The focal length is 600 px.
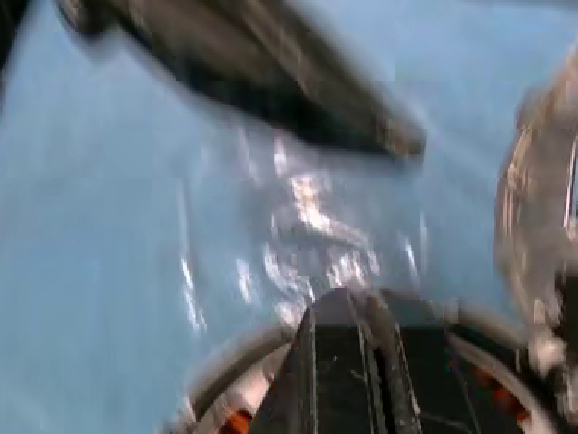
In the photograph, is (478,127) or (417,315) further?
(478,127)

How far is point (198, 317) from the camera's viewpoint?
0.186m

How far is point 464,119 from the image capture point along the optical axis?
215 mm

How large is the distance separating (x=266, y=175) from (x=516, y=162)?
0.116 m

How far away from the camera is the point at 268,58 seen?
9.9cm

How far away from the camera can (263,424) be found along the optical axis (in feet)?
0.225

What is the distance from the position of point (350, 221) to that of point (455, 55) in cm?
9.6

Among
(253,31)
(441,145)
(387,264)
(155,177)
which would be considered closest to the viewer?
(253,31)

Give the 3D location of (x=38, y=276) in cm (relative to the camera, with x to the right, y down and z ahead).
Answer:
(-9.6, 2.3, 22.9)

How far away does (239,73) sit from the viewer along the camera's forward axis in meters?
0.102

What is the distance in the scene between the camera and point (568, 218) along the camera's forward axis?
117mm

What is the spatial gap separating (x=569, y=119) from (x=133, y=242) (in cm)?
15.6

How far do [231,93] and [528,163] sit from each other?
6.2cm

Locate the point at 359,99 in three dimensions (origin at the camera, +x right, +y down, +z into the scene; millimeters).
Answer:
(11, -18, 96)

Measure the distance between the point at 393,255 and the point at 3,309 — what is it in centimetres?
14.5

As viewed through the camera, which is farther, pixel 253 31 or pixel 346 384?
pixel 253 31

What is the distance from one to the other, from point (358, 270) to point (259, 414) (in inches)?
4.42

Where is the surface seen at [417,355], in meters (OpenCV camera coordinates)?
(0.015, 0.017, 0.072)

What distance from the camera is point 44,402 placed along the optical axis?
0.181 meters

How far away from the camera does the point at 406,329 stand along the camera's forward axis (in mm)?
77

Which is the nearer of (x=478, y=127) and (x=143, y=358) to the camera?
(x=143, y=358)

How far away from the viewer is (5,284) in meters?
0.233

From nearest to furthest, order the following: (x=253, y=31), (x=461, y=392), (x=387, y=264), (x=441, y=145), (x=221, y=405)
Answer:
(x=461, y=392) → (x=253, y=31) → (x=221, y=405) → (x=387, y=264) → (x=441, y=145)
